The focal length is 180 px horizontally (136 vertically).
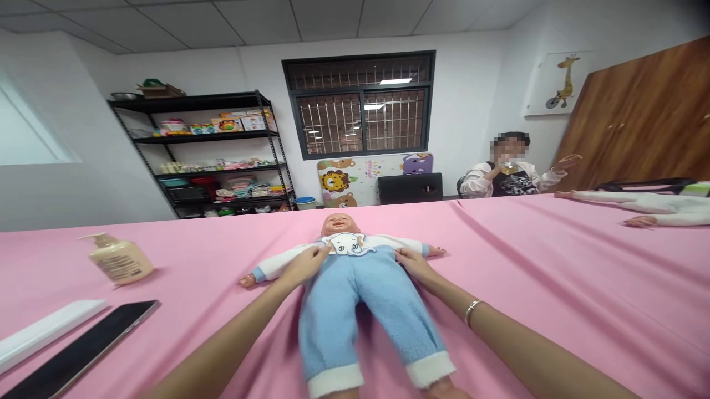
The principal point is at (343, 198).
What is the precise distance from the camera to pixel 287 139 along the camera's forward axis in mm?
2357

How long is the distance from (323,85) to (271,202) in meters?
2.02

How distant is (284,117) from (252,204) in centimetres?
153.6

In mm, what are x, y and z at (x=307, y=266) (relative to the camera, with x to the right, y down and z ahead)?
(-64, 161, 316)

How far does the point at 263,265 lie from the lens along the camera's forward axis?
419mm

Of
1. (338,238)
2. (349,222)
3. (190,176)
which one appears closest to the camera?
(338,238)

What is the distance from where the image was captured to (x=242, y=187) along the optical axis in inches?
93.65

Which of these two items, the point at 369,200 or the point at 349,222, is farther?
the point at 369,200

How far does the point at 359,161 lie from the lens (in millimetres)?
2285

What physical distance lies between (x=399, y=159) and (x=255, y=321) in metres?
2.54

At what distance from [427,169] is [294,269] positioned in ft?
9.22

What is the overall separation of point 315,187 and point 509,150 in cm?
192.3

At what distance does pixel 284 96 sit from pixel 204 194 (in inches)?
75.78

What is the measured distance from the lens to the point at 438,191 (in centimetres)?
253.1

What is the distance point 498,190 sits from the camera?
1.23 metres

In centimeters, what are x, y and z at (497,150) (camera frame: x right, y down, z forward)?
(101.4, -42.5, 116.2)

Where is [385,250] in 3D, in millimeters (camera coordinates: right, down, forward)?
(92, 148, 384)

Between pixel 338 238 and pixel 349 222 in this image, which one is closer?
pixel 338 238

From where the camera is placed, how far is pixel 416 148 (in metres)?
2.48

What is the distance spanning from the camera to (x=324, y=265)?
1.120 ft

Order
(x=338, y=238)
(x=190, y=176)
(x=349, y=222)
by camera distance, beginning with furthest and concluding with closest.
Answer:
1. (x=190, y=176)
2. (x=349, y=222)
3. (x=338, y=238)

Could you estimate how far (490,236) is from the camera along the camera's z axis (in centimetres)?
52.2
